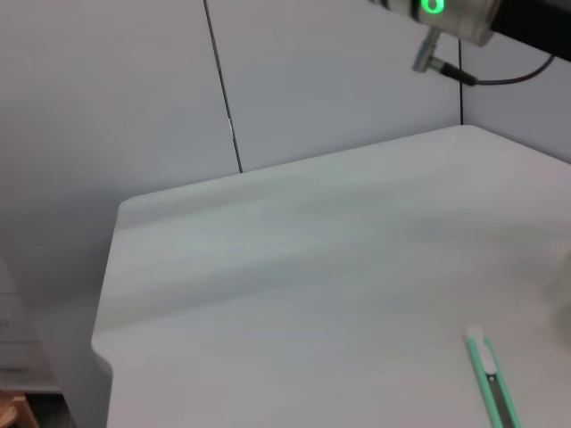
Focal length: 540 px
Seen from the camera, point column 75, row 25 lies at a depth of 733 mm.
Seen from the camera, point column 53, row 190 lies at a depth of 817 mm.
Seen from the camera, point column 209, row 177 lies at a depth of 867 mm.
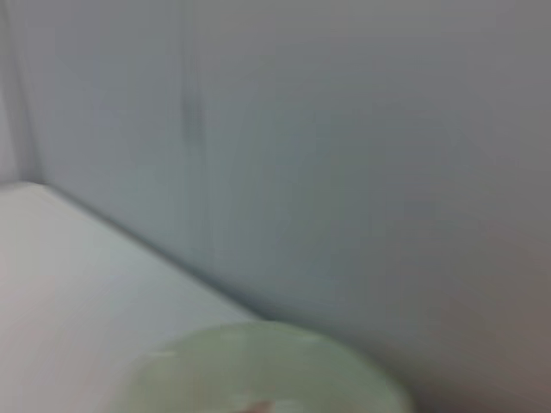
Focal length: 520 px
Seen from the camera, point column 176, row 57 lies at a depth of 534 mm.
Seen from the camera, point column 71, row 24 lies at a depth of 630 mm.
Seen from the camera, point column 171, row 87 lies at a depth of 557 mm.
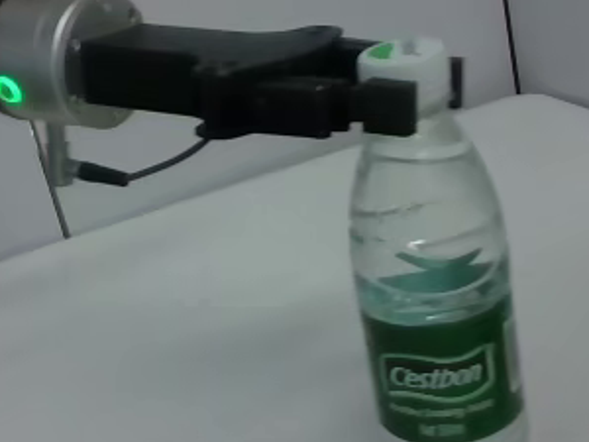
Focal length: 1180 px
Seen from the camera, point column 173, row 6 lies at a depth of 862 mm.
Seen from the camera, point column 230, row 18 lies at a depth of 882 mm.
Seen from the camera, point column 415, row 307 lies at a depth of 428 mm.
